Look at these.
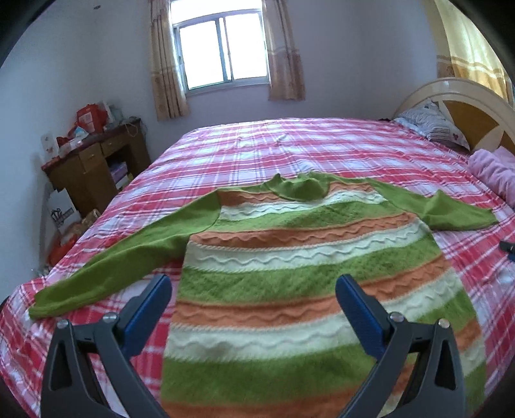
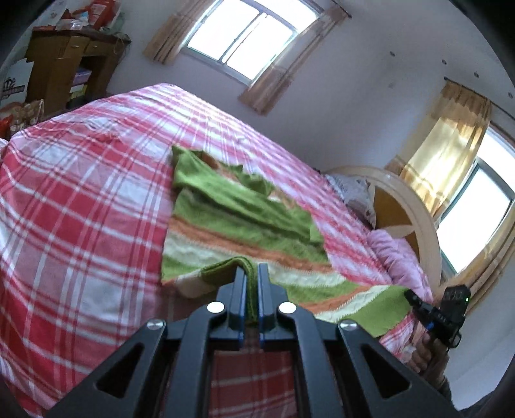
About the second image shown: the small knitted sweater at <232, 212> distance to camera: 0.37 meters.
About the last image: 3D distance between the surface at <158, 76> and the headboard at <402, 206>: 2.69 meters.
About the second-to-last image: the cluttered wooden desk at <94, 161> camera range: 1.15 meters.
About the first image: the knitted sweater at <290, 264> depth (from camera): 0.25 meters.
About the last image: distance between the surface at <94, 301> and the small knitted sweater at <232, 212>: 0.28 meters.
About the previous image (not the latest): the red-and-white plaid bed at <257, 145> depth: 0.71 meters.
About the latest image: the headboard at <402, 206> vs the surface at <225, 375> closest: The surface at <225, 375>.
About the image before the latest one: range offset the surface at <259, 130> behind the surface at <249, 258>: 0.70 meters.
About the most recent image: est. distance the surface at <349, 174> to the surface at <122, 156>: 2.05 meters.
